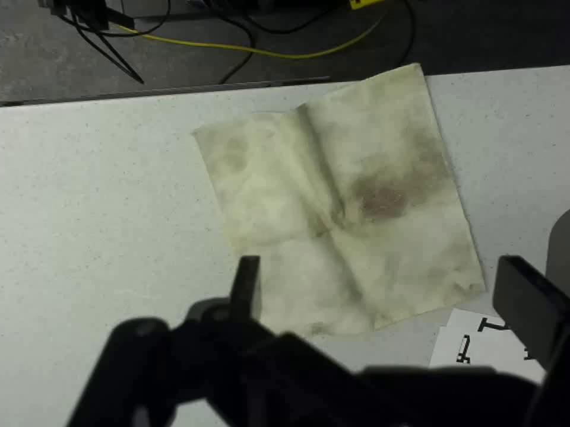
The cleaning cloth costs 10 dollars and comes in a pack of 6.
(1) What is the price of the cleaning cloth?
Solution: The cleaning cloth costs 10 dollars.
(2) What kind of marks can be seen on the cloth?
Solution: Brownish stains and creases
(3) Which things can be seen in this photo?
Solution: A cloth, a table, cables, white paper with black markings, and a black gripper
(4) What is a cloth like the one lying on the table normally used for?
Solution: It is normally used for wiping or cleaning surfaces.
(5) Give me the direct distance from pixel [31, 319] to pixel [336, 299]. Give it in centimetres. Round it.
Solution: roughly 39cm
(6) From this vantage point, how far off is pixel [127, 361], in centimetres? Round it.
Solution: roughly 10cm
